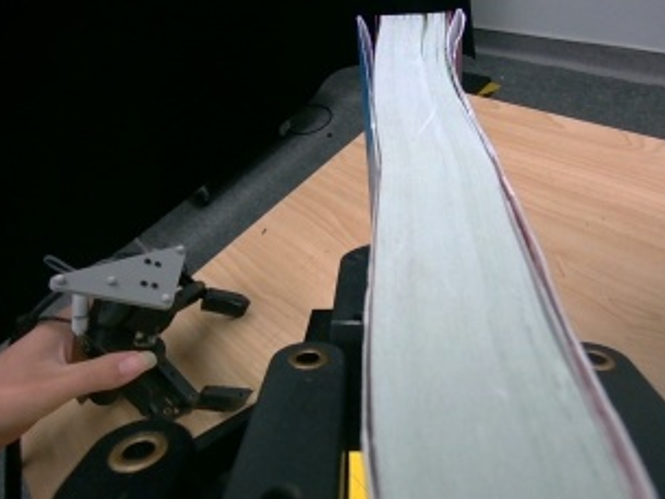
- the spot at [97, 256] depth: 1.46 metres.
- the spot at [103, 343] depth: 0.35 metres.
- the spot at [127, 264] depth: 0.34 metres.
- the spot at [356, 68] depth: 1.97 metres.
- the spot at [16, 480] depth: 0.43 metres.
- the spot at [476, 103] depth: 0.56 metres.
